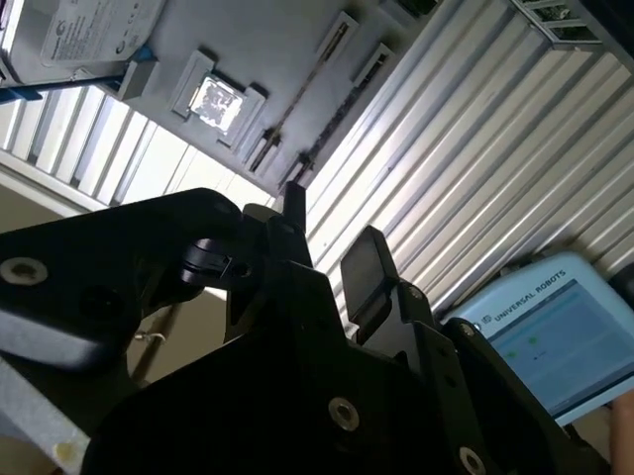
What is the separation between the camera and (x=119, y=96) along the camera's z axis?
28.9cm

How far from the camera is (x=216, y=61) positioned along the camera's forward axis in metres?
0.311

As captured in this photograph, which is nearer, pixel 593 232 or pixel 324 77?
pixel 324 77

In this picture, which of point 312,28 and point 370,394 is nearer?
point 370,394

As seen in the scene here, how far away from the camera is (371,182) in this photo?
14.38 inches

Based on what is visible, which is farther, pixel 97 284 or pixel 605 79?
pixel 605 79

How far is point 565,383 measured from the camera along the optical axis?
1.445ft

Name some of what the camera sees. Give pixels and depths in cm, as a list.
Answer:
- ram (297, 114): 32.8 cm

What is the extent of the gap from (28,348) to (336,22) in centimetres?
29.0

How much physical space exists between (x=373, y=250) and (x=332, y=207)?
0.788ft

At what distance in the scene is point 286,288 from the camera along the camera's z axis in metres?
0.086

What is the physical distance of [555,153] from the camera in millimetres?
351

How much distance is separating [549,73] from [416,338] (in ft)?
1.061

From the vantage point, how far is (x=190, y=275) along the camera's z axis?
10.3cm

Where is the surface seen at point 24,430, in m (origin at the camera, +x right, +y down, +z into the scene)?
(-0.046, 0.030, 0.061)

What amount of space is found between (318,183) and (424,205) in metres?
0.104

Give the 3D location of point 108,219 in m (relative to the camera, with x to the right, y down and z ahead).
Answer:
(-0.045, -0.004, 0.085)

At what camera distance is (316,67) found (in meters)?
0.312
